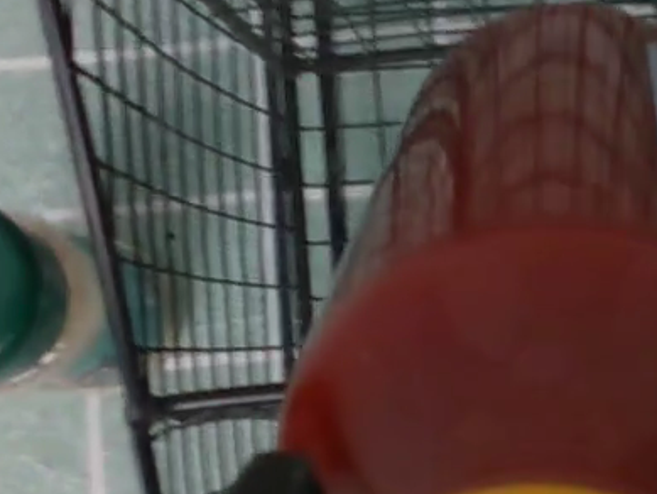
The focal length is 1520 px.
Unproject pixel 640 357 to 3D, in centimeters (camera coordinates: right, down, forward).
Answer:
(2.2, 0.8, 10.7)

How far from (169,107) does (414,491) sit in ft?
0.997

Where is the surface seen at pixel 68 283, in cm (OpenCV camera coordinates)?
(-5.2, 0.7, 31.5)

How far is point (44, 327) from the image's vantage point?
11.95 inches

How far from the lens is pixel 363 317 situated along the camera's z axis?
118mm

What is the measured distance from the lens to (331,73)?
1.281 ft

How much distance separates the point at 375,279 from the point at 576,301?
0.059ft

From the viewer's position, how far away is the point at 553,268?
11.3 cm

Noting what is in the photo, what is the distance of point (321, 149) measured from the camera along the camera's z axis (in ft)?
1.277

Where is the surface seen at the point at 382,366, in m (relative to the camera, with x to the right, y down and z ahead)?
(0.004, 0.009, 0.112)

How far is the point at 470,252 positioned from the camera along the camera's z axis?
11.6 cm

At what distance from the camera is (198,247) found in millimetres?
394

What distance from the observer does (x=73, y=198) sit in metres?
0.401

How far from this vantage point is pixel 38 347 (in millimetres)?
305
